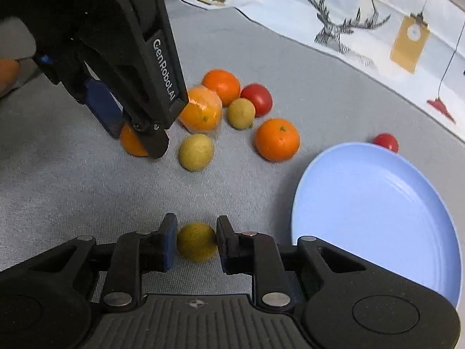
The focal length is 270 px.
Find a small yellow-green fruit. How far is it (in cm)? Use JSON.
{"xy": [196, 242], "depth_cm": 13.2}
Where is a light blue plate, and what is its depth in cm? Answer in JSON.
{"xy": [376, 205], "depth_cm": 21.2}
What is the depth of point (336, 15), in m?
0.434
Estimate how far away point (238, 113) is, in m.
0.243
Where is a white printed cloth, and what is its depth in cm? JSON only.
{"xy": [362, 0], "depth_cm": 38.8}
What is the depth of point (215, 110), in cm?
22.2
